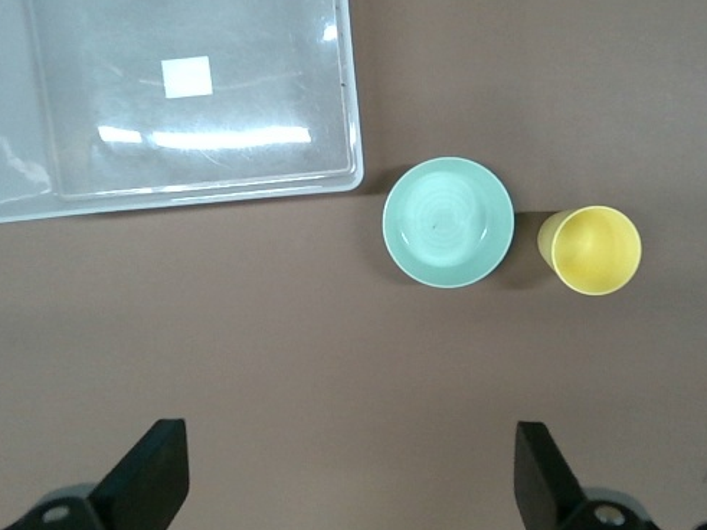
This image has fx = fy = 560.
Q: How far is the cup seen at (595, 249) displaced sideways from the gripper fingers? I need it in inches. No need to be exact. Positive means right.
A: 8
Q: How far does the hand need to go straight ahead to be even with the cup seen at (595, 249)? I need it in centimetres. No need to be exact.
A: 37
